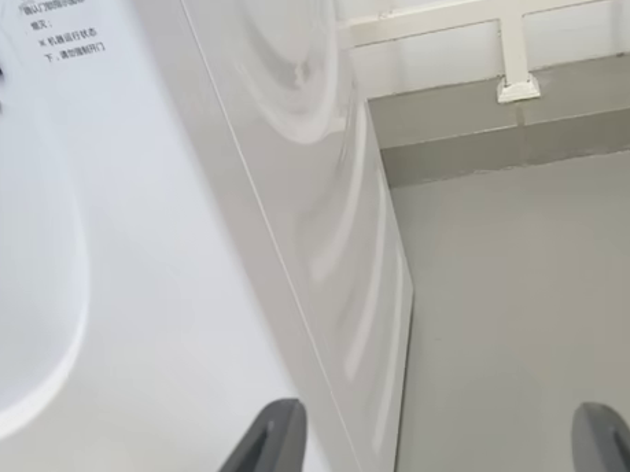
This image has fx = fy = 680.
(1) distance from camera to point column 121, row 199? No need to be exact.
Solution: Roughly 0.36 meters from the viewpoint.
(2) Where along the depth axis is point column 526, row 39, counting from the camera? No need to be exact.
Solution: Somewhere near 1.13 meters.
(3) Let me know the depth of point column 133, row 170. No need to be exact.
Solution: 0.35 meters, roughly.
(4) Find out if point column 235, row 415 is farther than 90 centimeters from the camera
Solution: No.
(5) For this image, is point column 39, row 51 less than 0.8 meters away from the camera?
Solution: Yes.
